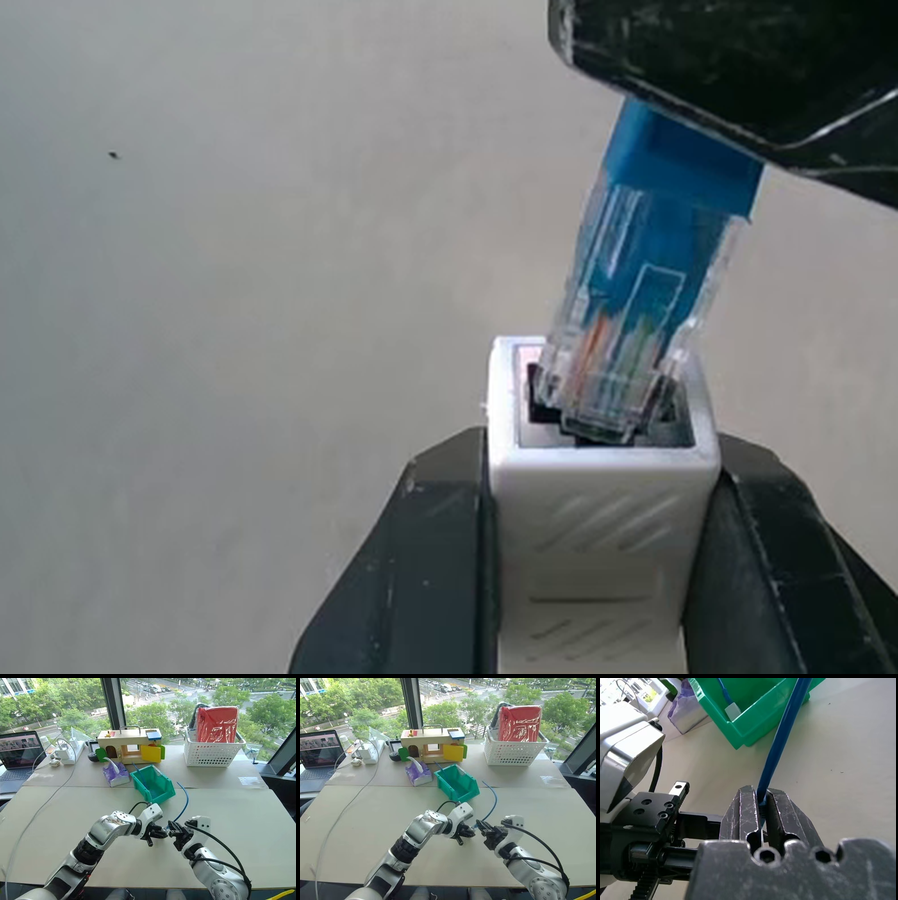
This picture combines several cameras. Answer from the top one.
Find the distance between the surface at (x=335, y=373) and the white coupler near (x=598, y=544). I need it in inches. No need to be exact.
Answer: Looks like 2 in.
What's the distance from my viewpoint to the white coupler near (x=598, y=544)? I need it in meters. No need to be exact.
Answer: I'd estimate 0.08 m.
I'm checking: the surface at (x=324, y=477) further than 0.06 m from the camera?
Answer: Yep.
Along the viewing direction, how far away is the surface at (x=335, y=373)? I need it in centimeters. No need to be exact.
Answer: 12 cm from the camera.
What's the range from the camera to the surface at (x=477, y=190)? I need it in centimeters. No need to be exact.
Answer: Estimated at 14 cm.
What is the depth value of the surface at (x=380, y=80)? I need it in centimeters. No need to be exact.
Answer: About 15 cm from the camera.
